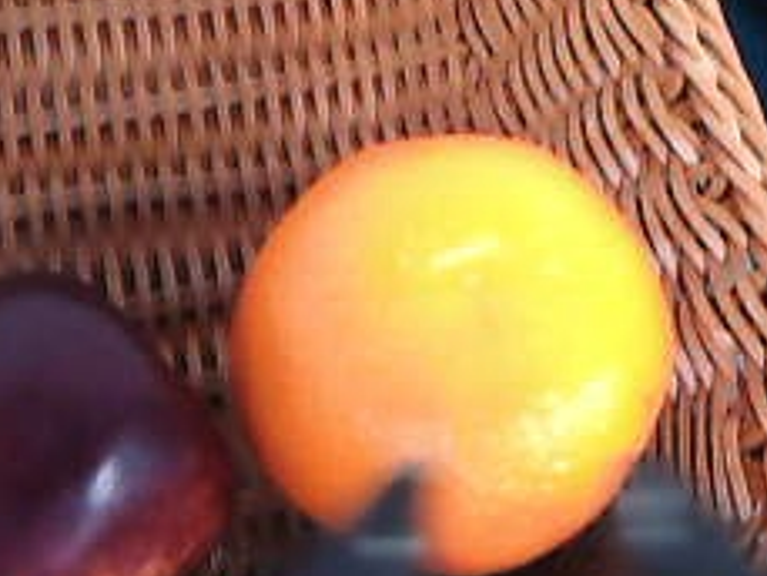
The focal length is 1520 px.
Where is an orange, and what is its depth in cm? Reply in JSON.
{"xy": [450, 316], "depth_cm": 24.7}
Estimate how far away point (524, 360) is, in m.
0.25
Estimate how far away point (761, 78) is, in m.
0.37
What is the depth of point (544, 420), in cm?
24.4
